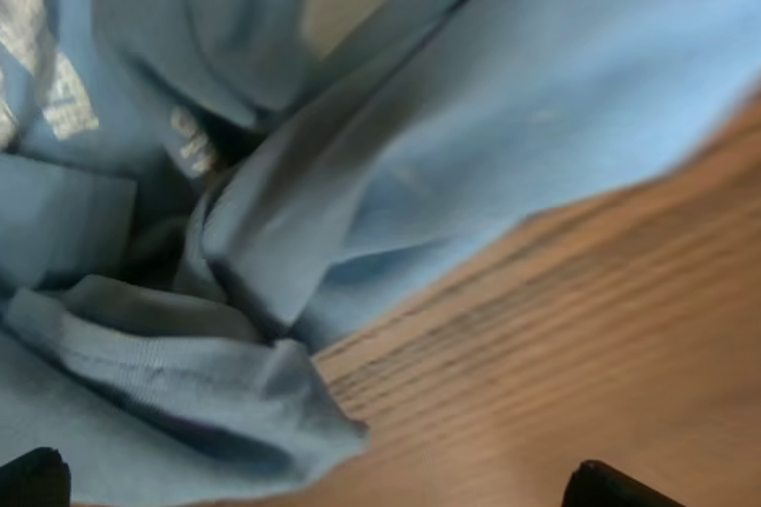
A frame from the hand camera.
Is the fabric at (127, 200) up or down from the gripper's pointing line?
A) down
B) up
B
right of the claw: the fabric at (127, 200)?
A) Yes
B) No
B
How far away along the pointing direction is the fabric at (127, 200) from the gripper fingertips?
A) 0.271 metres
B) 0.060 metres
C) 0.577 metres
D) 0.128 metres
B
